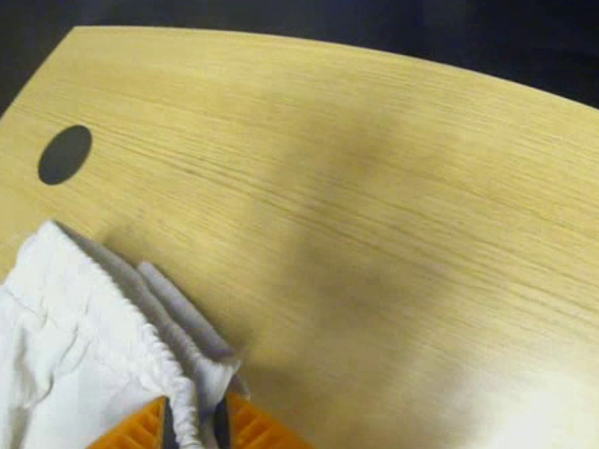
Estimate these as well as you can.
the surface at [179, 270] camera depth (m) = 0.214
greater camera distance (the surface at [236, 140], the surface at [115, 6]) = surface at [115, 6]
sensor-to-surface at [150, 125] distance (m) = 0.269
